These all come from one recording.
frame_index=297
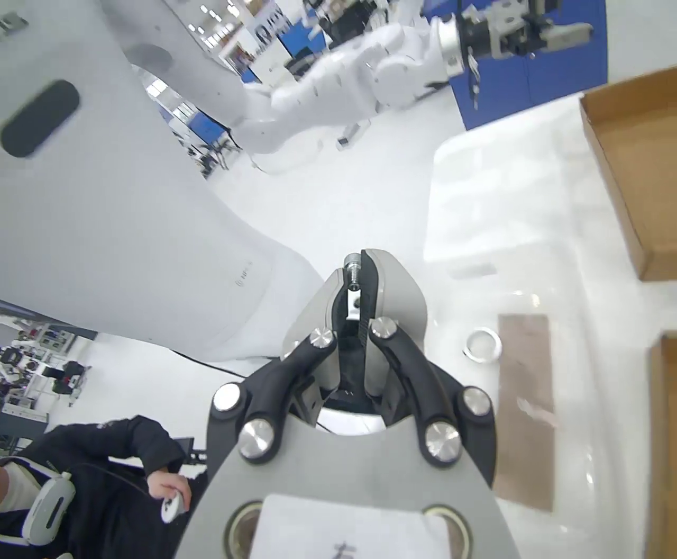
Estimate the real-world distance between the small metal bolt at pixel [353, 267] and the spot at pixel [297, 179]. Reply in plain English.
About 292.8 centimetres apart.
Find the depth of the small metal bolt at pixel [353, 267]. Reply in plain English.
Depth: 12.7 centimetres.
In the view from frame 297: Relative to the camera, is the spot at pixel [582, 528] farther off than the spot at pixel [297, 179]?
no
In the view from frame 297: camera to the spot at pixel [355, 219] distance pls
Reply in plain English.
The camera is 193.7 centimetres from the spot at pixel [355, 219].
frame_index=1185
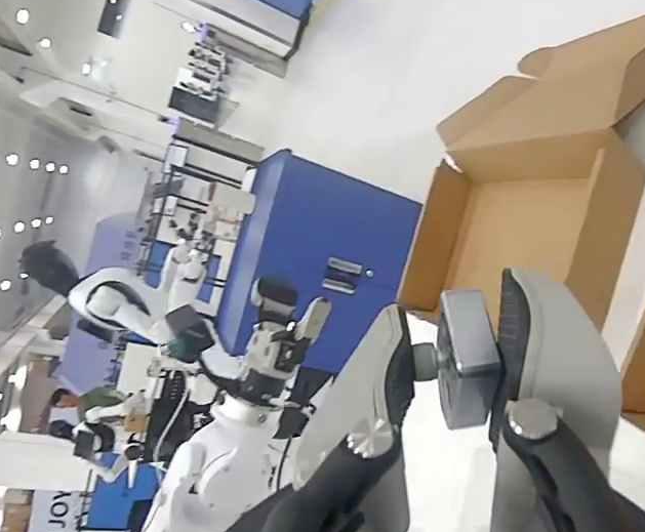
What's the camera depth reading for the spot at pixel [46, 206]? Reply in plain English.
Somewhere near 696.1 centimetres.
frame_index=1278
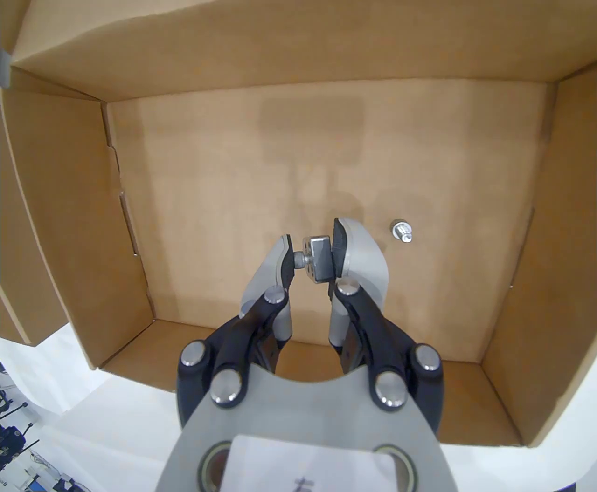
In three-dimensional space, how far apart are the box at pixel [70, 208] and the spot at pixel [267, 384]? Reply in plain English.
About 17.8 centimetres, straight-line.
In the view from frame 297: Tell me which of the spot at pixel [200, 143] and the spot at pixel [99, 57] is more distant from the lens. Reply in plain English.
The farther one is the spot at pixel [200, 143].
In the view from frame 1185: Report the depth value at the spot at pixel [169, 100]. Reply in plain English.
It's about 665.0 centimetres away.
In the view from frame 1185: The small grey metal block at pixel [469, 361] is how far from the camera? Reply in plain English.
Close to 11.0 centimetres.
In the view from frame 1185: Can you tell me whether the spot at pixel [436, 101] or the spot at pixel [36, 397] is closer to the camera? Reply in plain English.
The spot at pixel [436, 101] is the nearer one.
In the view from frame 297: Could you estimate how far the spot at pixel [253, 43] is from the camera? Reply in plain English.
395.3 centimetres, roughly.
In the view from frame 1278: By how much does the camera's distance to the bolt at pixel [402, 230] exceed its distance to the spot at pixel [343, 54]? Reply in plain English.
Close to 4.0 centimetres.
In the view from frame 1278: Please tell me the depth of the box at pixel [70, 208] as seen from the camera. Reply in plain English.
The camera is 13.7 centimetres from the box at pixel [70, 208].
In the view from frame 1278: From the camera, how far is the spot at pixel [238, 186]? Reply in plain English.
Around 16.3 centimetres.
